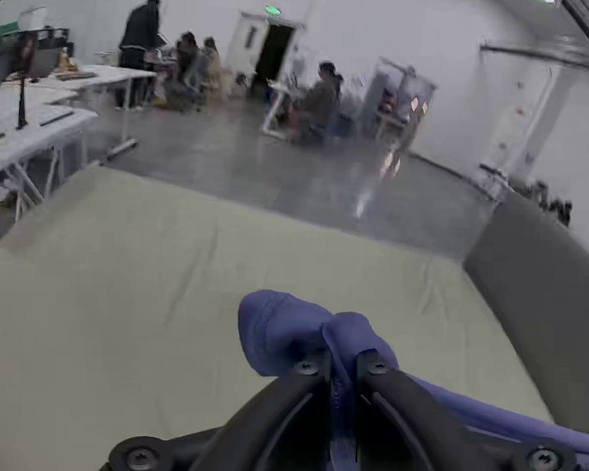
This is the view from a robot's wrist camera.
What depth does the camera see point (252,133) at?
Approx. 393.8 centimetres
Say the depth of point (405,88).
Approx. 579.0 centimetres
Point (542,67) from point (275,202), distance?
Approx. 825.1 centimetres
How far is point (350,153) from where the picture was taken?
Approx. 479.9 centimetres
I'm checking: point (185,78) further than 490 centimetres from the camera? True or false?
False
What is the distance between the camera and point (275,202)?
Approx. 239.0 centimetres
